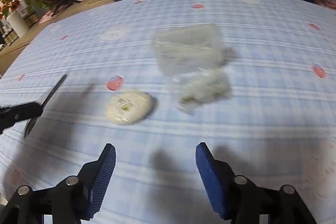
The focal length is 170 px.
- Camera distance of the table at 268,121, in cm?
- 14.8 centimetres
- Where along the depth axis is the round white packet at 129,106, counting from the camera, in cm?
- 18.2 centimetres
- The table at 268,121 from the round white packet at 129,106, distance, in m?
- 0.147 metres
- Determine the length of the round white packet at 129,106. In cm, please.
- 5.5 centimetres
